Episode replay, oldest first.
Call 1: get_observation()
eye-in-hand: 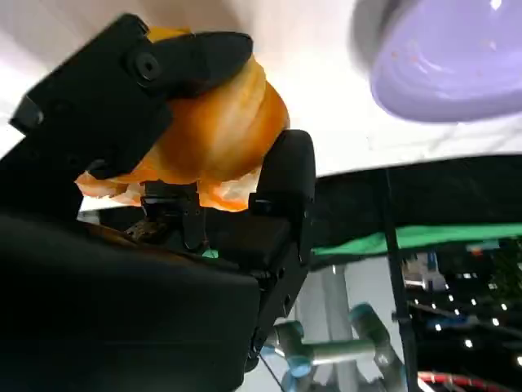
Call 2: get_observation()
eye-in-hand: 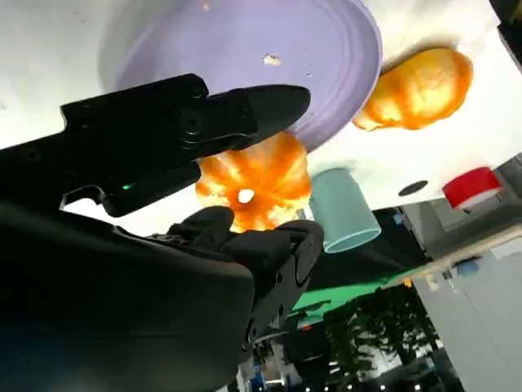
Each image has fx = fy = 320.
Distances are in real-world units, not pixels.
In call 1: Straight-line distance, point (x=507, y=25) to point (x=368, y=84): 3.1 in.
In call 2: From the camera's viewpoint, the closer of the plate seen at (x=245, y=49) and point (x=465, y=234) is the plate seen at (x=245, y=49).
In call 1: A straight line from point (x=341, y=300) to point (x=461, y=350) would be 130.6 in long.
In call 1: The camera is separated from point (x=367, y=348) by 47.9 in.
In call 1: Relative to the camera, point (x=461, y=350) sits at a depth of 152.1 in.
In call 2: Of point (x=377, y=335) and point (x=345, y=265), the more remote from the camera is point (x=377, y=335).
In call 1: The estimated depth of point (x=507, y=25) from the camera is 6.7 in.
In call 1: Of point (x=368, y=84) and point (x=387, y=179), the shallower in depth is point (x=368, y=84).
